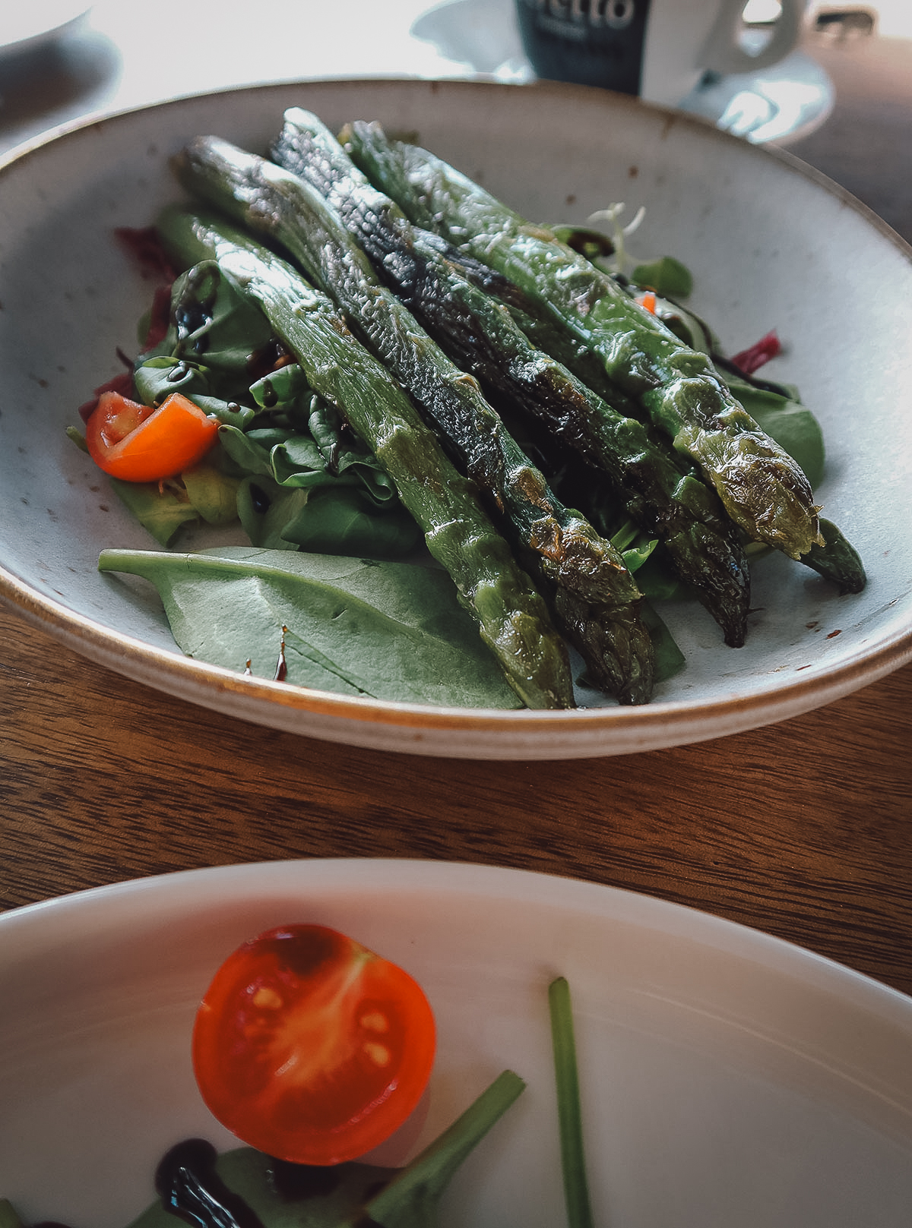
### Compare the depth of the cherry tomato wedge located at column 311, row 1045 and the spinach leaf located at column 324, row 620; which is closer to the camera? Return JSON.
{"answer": "cherry tomato wedge"}

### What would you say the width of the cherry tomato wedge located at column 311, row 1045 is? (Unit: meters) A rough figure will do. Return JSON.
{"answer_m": 0.03}

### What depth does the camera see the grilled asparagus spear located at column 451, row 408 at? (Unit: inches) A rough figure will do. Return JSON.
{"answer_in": 8}

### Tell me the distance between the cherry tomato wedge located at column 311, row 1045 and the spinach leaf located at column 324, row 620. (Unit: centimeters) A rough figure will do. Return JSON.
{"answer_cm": 7}

